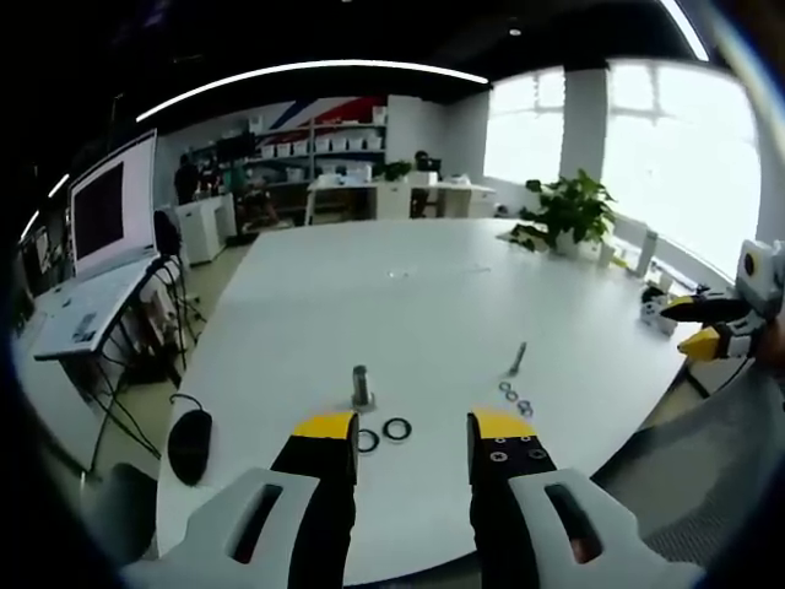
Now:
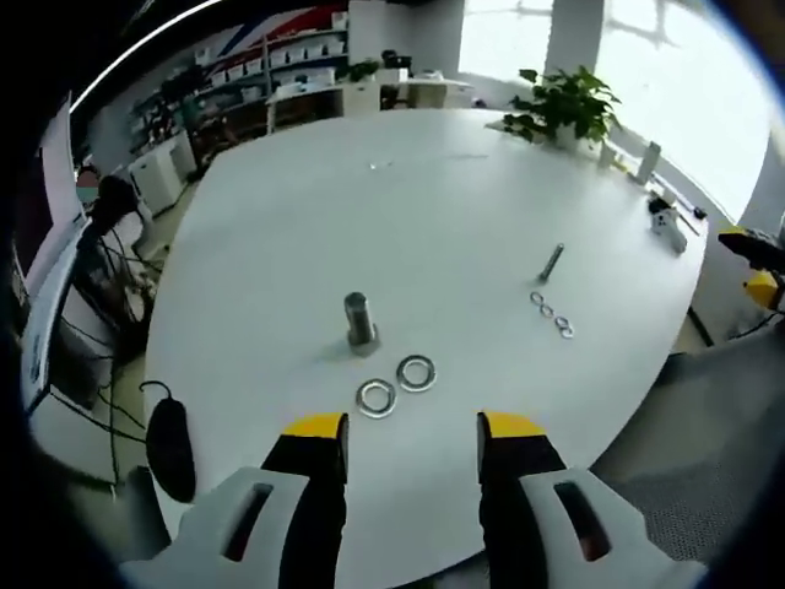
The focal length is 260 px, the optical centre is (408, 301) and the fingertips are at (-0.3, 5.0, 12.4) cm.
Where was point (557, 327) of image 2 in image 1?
[519, 408]
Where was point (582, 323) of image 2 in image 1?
[543, 406]
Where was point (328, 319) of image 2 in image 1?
[338, 385]
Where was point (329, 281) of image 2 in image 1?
[343, 359]
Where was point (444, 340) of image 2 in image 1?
[423, 410]
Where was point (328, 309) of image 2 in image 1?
[339, 378]
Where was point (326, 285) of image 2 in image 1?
[341, 361]
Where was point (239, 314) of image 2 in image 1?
[269, 369]
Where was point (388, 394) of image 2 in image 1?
[373, 441]
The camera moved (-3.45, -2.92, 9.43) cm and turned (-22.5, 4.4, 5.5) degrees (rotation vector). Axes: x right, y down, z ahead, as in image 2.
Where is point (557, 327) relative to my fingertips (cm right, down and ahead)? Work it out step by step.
In image 1: (519, 408)
Lens distortion: large, but it has little effect on this depth
Corrected for the turn = (519, 408) rotated by (22.5, -4.4, -5.5) degrees = (493, 290)
Disparity in x = 493 - 557 = -64 px
Pixels from centre = 493 - 408 = 85 px
Depth = (focal length * move right - pixels from centre * move ahead) / disparity = (260 * (-3.45) - 85 * 9.43) / (-64) = (-897 - 801.55) / (-64) = -1698.55 / (-64) = 26.5 cm
Right of the camera ≈ 17.2 cm
Down from the camera ≈ 3.0 cm
Offset = (right, down, depth) - fingertips = (17.2, 3.0, 26.5) - (-0.3, 5.0, 12.4) = (17.5, -2.0, 14.1) cm
Between the fingers? no
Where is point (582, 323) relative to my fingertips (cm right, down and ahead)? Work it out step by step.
In image 1: (543, 406)
Lens distortion: too large to triangulate
Depth ≈ 26.6 cm
Right of the camera ≈ 21.2 cm
Down from the camera ≈ 2.7 cm
Offset = (right, down, depth) - fingertips = (21.2, 2.7, 26.6) - (-0.3, 5.0, 12.4) = (21.5, -2.3, 14.2) cm
Between the fingers? no
